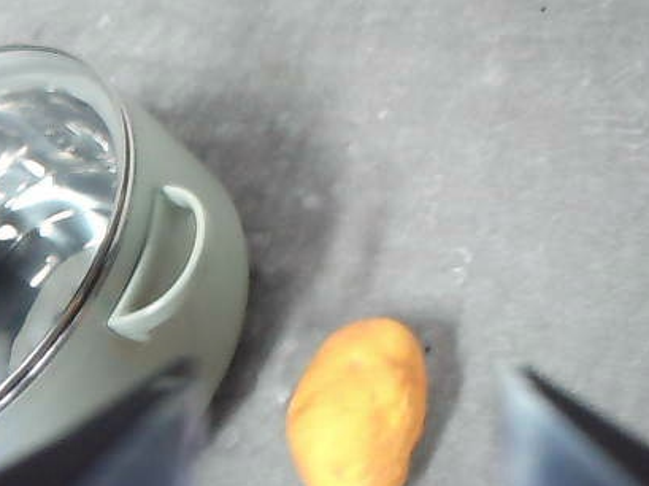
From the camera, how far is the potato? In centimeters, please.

32.6

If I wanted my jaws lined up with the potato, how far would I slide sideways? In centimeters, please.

0.5 to the right

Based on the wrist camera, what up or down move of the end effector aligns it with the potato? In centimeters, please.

12.1 down

